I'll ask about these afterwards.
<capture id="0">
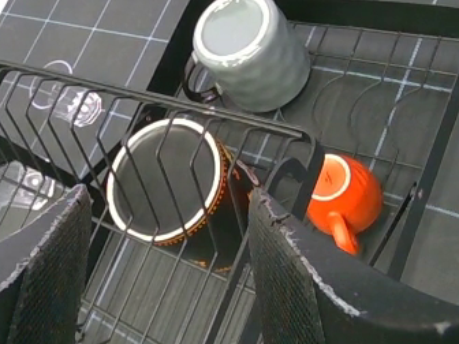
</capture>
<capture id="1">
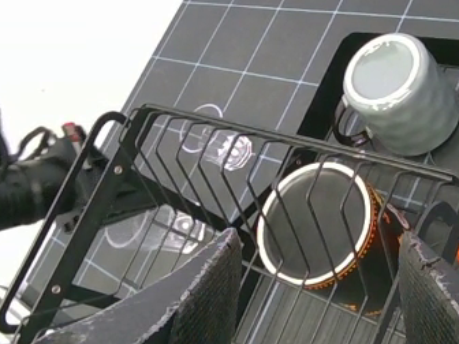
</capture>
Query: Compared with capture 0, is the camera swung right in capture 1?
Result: no
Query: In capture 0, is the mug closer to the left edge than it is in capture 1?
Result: yes
